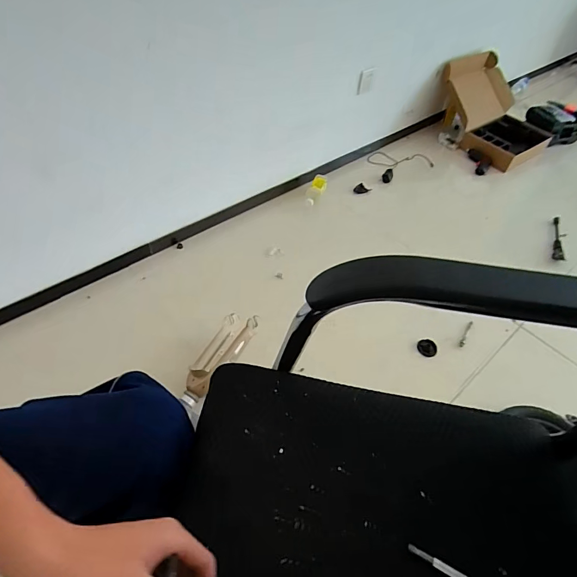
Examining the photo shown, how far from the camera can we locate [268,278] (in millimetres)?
1246

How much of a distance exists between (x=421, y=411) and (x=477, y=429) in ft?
0.228

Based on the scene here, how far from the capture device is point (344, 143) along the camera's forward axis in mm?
1620

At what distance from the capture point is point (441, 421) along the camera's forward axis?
47.8 cm

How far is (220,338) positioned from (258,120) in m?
0.598

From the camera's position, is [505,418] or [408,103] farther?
[408,103]

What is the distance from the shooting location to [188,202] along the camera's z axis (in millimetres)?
1177

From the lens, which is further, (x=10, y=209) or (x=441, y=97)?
(x=441, y=97)

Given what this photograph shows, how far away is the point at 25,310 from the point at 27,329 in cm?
5.5

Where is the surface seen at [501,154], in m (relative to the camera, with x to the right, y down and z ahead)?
(0.917, -0.577, 1.664)

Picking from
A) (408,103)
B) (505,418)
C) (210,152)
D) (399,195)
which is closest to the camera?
(505,418)

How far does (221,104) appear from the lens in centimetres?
84.9

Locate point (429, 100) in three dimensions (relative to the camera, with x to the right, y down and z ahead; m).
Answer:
(0.671, -0.897, 1.839)

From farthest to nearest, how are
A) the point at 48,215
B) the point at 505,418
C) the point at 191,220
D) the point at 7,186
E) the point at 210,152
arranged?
the point at 191,220
the point at 210,152
the point at 48,215
the point at 7,186
the point at 505,418

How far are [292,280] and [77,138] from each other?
0.684m

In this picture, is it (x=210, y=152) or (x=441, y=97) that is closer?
(x=210, y=152)

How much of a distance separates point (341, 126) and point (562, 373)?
113.7cm

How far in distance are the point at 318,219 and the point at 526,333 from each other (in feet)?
2.432

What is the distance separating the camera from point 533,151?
5.974 feet

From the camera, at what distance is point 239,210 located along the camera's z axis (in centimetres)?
139.0

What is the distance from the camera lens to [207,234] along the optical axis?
1.332m

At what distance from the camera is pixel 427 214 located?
1.525 m

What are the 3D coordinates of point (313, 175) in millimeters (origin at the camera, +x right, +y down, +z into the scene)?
(100, -458, 1557)
